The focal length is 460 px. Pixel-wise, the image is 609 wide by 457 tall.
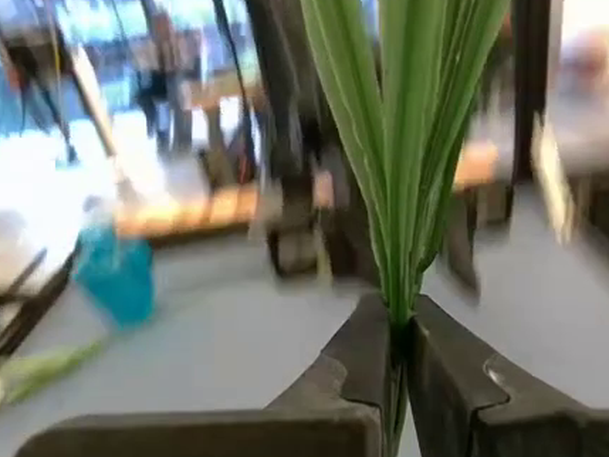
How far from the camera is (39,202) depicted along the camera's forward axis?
12.402 feet

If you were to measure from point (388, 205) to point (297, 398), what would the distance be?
4.7 centimetres

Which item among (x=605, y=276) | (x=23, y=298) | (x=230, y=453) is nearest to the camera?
(x=230, y=453)

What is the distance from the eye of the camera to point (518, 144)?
66.7 centimetres

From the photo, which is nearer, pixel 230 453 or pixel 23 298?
pixel 230 453

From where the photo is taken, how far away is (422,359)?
79mm

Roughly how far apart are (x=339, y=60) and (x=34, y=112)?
457.5 centimetres

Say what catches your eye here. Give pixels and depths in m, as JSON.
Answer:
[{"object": "long leaves", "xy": [401, 108], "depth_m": 0.089}]

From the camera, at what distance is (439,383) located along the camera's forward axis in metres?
0.07

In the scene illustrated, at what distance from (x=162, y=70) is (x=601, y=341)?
383.0 centimetres

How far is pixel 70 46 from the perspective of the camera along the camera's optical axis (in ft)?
12.07

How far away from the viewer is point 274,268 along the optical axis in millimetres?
641

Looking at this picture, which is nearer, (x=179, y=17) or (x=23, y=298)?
(x=23, y=298)

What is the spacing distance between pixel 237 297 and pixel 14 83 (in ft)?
13.60

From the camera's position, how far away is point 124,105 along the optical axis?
3.86 meters

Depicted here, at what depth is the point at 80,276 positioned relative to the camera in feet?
1.85

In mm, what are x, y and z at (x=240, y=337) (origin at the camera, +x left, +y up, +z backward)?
(73, -127, -544)

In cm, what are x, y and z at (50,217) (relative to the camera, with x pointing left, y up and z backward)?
(178.3, 7.3, -344.8)
